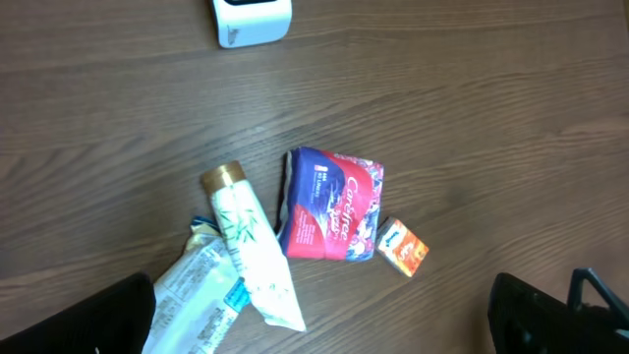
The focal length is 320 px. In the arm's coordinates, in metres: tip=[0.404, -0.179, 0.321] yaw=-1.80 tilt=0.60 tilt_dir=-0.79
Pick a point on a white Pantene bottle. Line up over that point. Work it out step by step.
White Pantene bottle: pixel (258, 260)
Going straight down, the gripper lands at: (230, 216)
Error right in the image ≈ 0.032 m
Error up in the image ≈ -0.050 m
Image right, in the arm's axes = (cos(yaw), sin(yaw)) = (cos(-1.80), sin(-1.80)) = (-0.227, -0.974)
Image up, in the arm's axes = (-sin(yaw), cos(yaw)) = (0.974, -0.227)
Move = error right × image right + error up × image up = 0.032 × (-0.227, -0.974) + (-0.050) × (0.974, -0.227) = (-0.056, -0.020) m
New position = tip + move = (0.404, -0.179) + (-0.056, -0.020) = (0.348, -0.199) m
Length of the move = √((-0.056)² + (-0.020)²) = 0.059 m
Already lined up (within 0.02 m)? 0.059 ≥ 0.02, so no
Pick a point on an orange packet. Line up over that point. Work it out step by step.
Orange packet: pixel (403, 249)
Going straight down, the gripper lands at: (230, 216)
Error right in the image ≈ 0.244 m
Error up in the image ≈ -0.054 m
Image right, in the arm's axes = (cos(yaw), sin(yaw)) = (cos(-1.80), sin(-1.80)) = (-0.227, -0.974)
Image up, in the arm's axes = (-sin(yaw), cos(yaw)) = (0.974, -0.227)
Move = error right × image right + error up × image up = 0.244 × (-0.227, -0.974) + (-0.054) × (0.974, -0.227) = (-0.108, -0.225) m
New position = tip + move = (0.404, -0.179) + (-0.108, -0.225) = (0.296, -0.404) m
Length of the move = √((-0.108)² + (-0.225)²) = 0.250 m
Already lined up (within 0.02 m)? 0.250 ≥ 0.02, so no
